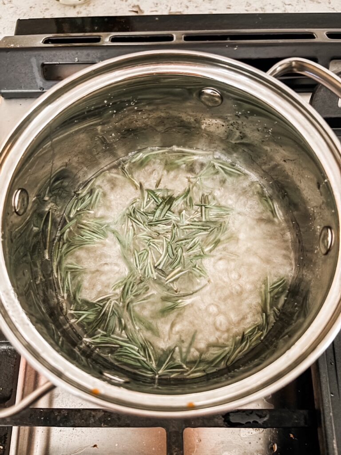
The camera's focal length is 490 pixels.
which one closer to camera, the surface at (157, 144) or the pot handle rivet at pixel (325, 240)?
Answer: The pot handle rivet at pixel (325, 240)
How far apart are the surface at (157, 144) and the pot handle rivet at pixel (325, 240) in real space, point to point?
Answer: 15.3 centimeters
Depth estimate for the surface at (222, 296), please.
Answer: 35.7 centimeters
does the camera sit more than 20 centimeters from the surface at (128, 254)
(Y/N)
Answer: Y
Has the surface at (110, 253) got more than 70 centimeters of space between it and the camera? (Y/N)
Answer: N
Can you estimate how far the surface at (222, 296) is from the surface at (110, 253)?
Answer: 8.9 centimeters
